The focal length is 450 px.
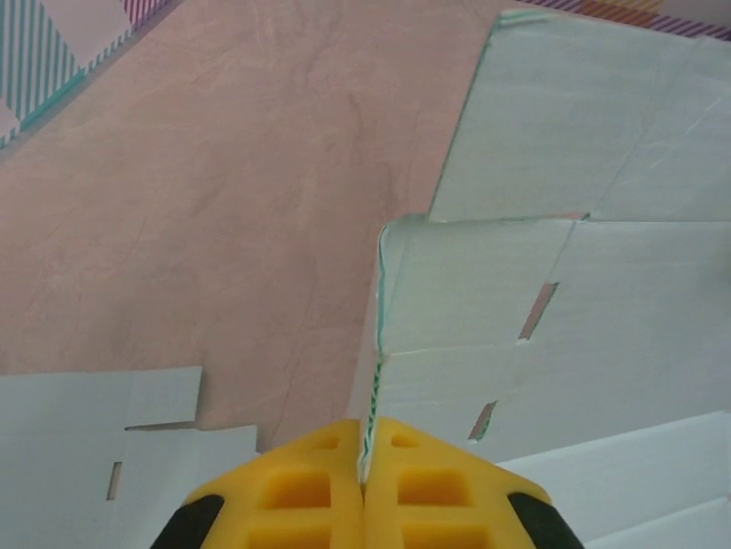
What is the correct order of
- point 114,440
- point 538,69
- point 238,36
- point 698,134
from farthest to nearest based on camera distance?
point 238,36, point 114,440, point 698,134, point 538,69

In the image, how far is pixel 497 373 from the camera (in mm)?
125

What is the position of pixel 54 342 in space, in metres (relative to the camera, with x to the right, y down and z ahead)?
(-0.206, 0.045, 0.300)

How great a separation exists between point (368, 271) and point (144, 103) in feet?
0.928

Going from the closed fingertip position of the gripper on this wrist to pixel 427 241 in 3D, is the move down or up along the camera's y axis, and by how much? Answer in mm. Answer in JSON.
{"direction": "up", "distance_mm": 42}

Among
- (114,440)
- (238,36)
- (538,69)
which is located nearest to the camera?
(538,69)

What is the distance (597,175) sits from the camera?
92 millimetres

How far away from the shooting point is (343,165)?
38.8cm

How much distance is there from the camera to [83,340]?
301 mm

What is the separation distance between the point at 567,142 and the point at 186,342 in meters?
0.277

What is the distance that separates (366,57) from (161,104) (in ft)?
0.691

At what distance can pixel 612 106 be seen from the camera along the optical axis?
8.1 centimetres

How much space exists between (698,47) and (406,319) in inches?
2.94

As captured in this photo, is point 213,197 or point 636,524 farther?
point 213,197

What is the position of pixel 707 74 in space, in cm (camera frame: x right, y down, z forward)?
(6.6, -3.8, 8.4)

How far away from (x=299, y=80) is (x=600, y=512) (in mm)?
424

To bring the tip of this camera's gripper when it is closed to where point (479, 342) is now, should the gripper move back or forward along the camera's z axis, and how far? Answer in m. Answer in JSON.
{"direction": "forward", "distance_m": 0.022}

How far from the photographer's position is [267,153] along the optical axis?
1.290ft

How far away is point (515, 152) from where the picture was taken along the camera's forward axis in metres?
0.080

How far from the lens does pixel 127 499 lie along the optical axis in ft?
0.827

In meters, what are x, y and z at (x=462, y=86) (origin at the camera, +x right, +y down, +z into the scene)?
(0.103, -0.189, 0.445)

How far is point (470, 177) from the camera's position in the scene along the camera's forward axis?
0.264 feet

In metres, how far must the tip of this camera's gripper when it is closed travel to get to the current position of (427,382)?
0.032

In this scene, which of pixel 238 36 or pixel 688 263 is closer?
pixel 688 263

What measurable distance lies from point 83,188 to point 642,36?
407mm

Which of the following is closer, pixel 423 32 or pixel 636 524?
pixel 636 524

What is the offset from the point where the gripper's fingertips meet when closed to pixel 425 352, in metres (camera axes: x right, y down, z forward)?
(0.016, -0.016, 0.019)
